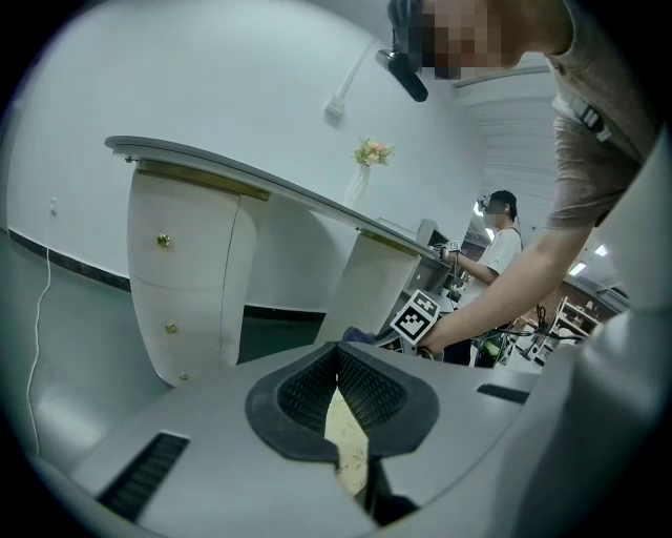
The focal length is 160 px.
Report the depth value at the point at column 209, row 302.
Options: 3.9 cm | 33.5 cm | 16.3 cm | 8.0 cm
33.5 cm
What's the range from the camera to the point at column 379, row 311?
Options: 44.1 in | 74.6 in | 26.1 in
26.1 in
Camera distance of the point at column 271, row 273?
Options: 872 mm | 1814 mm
872 mm
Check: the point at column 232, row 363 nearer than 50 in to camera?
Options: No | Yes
Yes
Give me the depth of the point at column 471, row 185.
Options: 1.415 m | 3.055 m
1.415 m
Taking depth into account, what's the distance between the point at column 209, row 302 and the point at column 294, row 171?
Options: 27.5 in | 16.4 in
27.5 in
